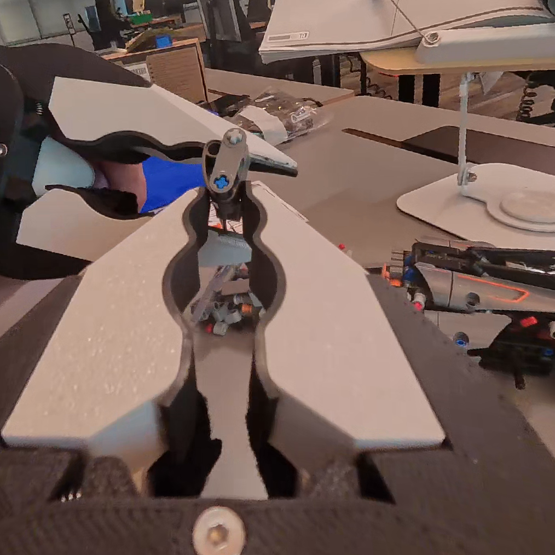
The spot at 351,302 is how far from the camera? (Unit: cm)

9.0 centimeters

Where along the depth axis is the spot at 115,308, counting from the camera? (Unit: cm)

8.3 centimeters

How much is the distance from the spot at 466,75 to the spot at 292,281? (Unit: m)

0.377 meters

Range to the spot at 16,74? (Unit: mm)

159 millimeters

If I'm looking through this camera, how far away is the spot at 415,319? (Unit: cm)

8.9 centimeters

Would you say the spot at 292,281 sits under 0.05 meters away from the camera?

no

